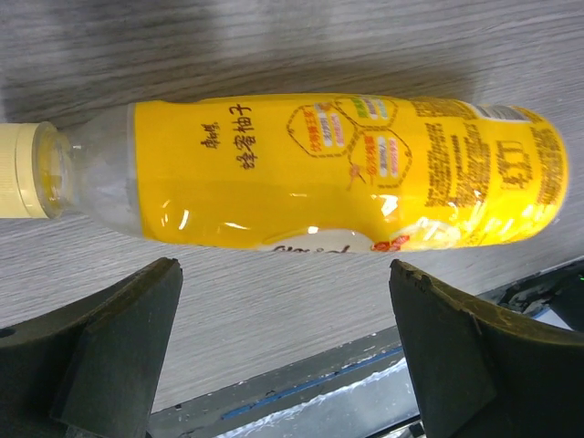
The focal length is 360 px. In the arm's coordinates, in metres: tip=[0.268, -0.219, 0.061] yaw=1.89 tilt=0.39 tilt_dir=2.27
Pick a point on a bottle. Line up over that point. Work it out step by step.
Bottle: pixel (288, 172)
Going straight down, the gripper lands at: (251, 197)
Error right in the image ~ 0.001 m
Error up in the image ~ 0.048 m
Image right, in the arm's axes = (cos(yaw), sin(yaw)) = (cos(1.89), sin(1.89)) = (-0.314, 0.949)
Image up, in the arm's axes = (-sin(yaw), cos(yaw)) = (-0.949, -0.314)
Move = error right * image right + error up * image up = 0.001 * (-0.314, 0.949) + 0.048 * (-0.949, -0.314) = (-0.046, -0.014) m
New position = tip + move = (0.268, -0.219) + (-0.046, -0.014) = (0.222, -0.233) m
Distance to move = sqrt((-0.046)**2 + (-0.014)**2) = 0.048 m
Lined up before moving (within 0.02 m)? 0.048 >= 0.02, so no
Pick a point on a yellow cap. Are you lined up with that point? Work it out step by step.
Yellow cap: pixel (19, 200)
Going straight down, the gripper lands at: (251, 197)
Error right in the image ~ -0.078 m
Error up in the image ~ 0.047 m
Image right, in the arm's axes = (cos(yaw), sin(yaw)) = (cos(1.89), sin(1.89)) = (-0.314, 0.949)
Image up, in the arm's axes = (-sin(yaw), cos(yaw)) = (-0.949, -0.314)
Move = error right * image right + error up * image up = -0.078 * (-0.314, 0.949) + 0.047 * (-0.949, -0.314) = (-0.020, -0.089) m
New position = tip + move = (0.268, -0.219) + (-0.020, -0.089) = (0.248, -0.308) m
Distance to move = sqrt((-0.020)**2 + (-0.089)**2) = 0.091 m
Lined up (within 0.02 m)? 0.091 >= 0.02, so no
